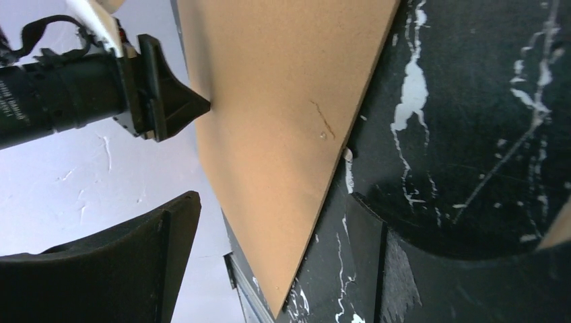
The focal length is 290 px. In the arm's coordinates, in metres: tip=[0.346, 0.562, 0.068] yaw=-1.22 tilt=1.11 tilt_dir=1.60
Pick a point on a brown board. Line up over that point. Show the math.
Brown board: pixel (282, 55)
Where the gripper would land: (334, 177)
Gap right in the image ≈ -0.057 m
Gap up in the image ≈ 0.055 m
Image right, in the arm's axes = (cos(yaw), sin(yaw)) = (cos(-1.22), sin(-1.22)) = (0.344, -0.939)
Image up, in the arm's axes = (-sin(yaw), cos(yaw)) = (0.939, 0.344)
Move = gap right × image right + gap up × image up = -0.057 × (0.344, -0.939) + 0.055 × (0.939, 0.344) = (0.032, 0.072) m
Target = tip + move = (0.346, 0.562) + (0.032, 0.072) = (0.378, 0.634) m
Distance to move = √(0.032² + 0.072²) = 0.079 m
Lined up before moving (within 0.02 m)? 0.079 ≥ 0.02, so no
